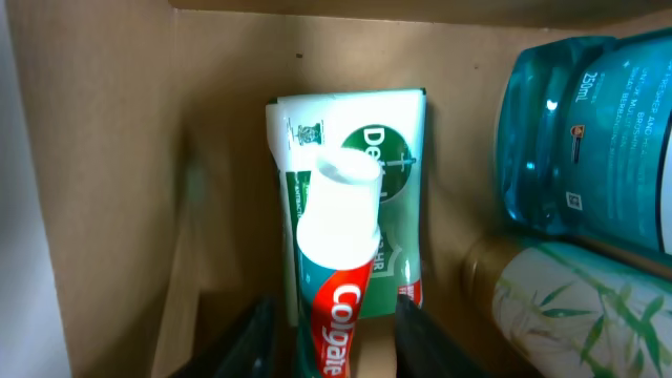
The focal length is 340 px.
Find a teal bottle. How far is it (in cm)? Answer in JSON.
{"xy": [584, 156], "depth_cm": 11.0}
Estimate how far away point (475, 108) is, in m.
0.15
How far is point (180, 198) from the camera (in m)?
0.13
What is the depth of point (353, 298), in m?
0.09
